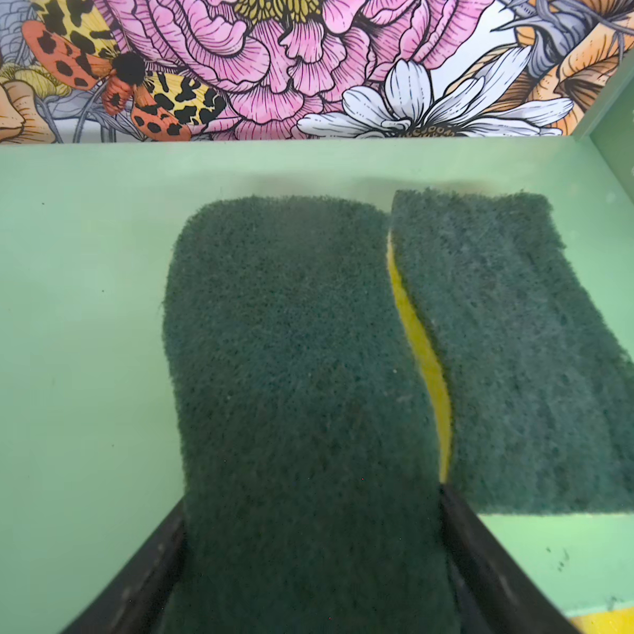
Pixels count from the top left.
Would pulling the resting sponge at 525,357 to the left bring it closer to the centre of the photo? Yes
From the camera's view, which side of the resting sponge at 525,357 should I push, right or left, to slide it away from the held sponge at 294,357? Left
